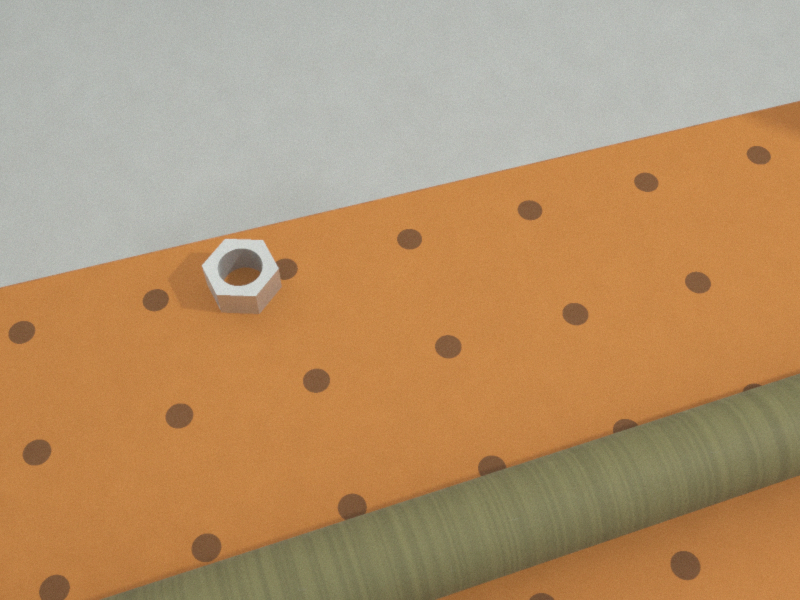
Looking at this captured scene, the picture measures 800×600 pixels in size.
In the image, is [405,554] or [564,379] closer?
[405,554]

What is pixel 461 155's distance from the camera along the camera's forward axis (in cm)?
148.3

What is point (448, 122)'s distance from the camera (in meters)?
1.513

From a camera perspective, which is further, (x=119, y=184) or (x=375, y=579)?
(x=119, y=184)

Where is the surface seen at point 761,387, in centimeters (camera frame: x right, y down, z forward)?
(9.4, 2.3, 28.0)

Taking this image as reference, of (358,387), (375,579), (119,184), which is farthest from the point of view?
(119,184)

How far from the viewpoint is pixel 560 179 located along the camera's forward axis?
340 millimetres

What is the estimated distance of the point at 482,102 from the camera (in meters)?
1.533

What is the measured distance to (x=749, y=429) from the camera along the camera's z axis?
0.268 m

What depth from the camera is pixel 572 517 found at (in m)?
0.258

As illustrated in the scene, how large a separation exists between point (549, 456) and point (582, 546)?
0.076 feet

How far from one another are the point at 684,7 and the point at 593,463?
1501 millimetres

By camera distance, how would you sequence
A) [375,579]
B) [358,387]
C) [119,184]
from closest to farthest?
[375,579]
[358,387]
[119,184]

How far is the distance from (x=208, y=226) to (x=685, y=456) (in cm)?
120.7

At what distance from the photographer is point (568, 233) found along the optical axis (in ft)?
1.081

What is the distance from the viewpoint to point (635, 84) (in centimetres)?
155.1

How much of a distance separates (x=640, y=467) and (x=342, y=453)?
0.080 meters

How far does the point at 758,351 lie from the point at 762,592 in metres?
0.070

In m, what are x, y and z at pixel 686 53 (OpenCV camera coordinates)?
(0.420, -0.361, 1.583)

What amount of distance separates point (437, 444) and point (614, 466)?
0.052 m

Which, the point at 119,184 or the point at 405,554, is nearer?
the point at 405,554

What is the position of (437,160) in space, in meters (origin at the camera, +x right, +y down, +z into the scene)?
(0.051, -0.191, 1.478)

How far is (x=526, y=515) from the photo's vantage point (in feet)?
0.842
